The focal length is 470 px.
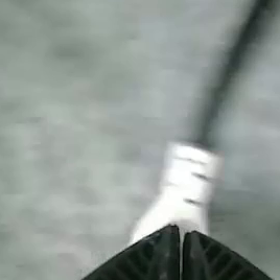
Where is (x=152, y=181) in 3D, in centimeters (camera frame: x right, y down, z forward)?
(0.3, 1.1, 12.7)

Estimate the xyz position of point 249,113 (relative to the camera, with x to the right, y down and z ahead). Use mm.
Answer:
(27, -7, 117)

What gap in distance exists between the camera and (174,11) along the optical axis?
11.3 cm

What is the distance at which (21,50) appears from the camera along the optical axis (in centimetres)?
12.0

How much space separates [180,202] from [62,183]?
0.032 m

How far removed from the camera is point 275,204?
4.90 inches

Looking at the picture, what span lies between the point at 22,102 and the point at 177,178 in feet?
0.141

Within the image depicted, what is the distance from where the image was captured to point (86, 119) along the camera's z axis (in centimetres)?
12.4

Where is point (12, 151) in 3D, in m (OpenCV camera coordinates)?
(-0.032, 0.003, 0.129)

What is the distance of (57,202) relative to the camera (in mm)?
132

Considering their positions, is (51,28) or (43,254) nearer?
(51,28)

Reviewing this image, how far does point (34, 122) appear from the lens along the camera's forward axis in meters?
0.126

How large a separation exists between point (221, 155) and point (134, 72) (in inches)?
1.20

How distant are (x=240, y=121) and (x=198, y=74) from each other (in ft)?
0.053

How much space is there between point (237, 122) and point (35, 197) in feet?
0.190

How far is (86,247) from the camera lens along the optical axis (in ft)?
0.447

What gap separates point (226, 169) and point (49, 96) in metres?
0.048

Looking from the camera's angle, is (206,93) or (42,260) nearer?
(206,93)

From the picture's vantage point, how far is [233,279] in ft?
0.332

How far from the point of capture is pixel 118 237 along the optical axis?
13.4 cm
